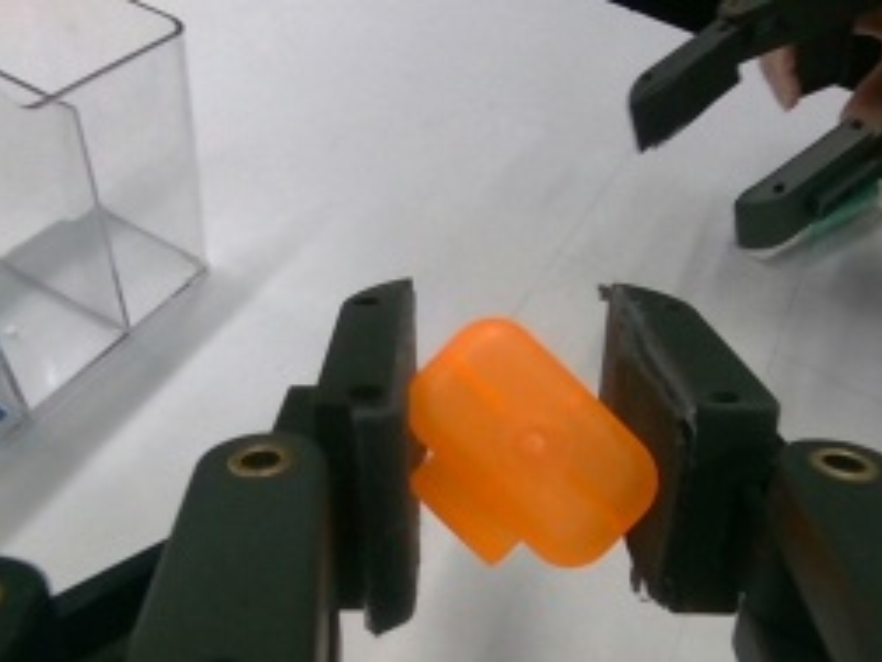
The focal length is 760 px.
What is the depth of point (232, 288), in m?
0.27
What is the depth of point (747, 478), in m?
0.09
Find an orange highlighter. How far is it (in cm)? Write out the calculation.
Location: (533, 478)
Edges: (427, 367), (607, 548)
Size in the image = √((607 − 427)² + (548 − 367)²) = 255 px
True size ≈ 3.1 cm
Depth = focal length × true size / size in the image = 760 × 3.1 / 255 = 9.2 cm
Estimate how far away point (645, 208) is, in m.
0.34
